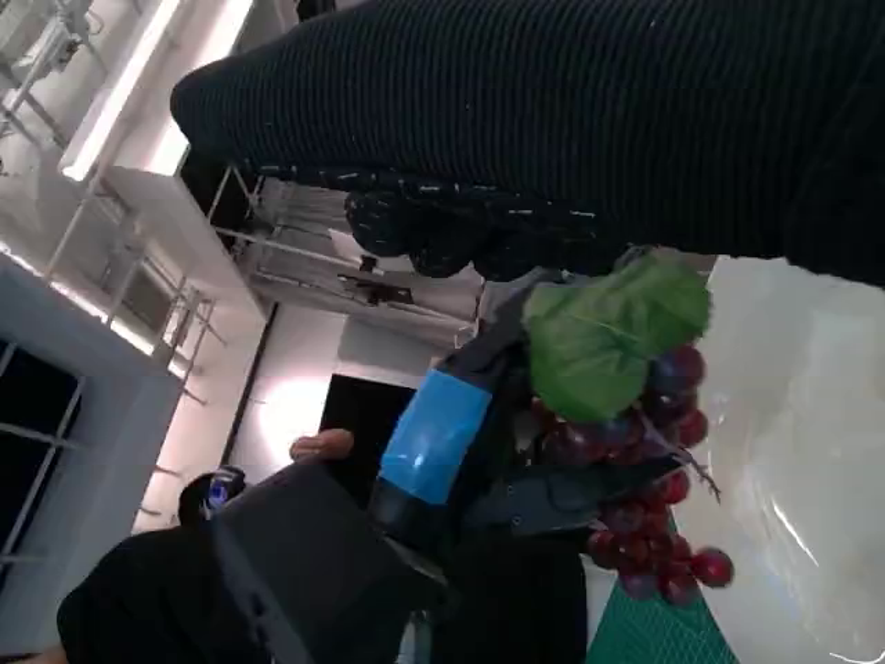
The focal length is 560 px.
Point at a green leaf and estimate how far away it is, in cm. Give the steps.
Location: (598, 332)
Endpoints: (531, 364), (708, 314)
Size in pixels = sqrt((708 - 531)^2 + (364 - 314)^2) = 184 px
Real size: about 5.1 cm
Depth = focal length * real size / size in pixels = 560 * 5.1 / 184 = 15.5 cm
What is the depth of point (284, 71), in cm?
11.3
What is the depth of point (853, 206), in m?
0.08
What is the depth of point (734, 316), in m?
0.41
